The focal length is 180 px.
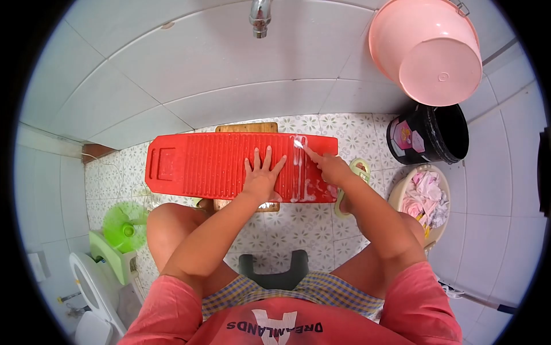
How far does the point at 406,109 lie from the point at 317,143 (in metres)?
0.538

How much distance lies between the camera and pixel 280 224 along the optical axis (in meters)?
0.753

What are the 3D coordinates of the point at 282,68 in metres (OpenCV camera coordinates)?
(-0.004, -0.289, 0.429)

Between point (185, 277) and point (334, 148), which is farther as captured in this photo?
point (334, 148)

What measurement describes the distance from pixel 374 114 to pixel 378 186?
386mm

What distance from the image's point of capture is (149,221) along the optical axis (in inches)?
10.65

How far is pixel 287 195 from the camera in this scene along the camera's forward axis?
1.600 ft

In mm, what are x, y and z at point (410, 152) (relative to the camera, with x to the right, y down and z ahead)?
(587, -93, 664)

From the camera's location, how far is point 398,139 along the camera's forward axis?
709mm

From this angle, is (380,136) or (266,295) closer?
(266,295)

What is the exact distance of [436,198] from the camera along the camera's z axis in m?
0.601

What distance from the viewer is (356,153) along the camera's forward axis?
2.623 ft

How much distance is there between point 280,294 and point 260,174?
0.290 metres

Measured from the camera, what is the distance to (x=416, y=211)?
618mm

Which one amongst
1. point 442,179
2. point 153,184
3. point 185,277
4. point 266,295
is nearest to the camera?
point 185,277

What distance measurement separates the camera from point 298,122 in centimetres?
79.1

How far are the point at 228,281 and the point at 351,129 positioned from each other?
2.632 ft

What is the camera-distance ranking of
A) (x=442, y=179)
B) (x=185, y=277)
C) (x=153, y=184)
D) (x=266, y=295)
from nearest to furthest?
(x=185, y=277) < (x=266, y=295) < (x=153, y=184) < (x=442, y=179)

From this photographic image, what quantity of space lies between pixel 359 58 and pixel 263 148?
15.04 inches

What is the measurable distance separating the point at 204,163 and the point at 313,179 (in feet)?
1.051

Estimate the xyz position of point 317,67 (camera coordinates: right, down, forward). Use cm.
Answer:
(9.8, -30.8, 44.5)

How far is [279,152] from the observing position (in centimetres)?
49.1
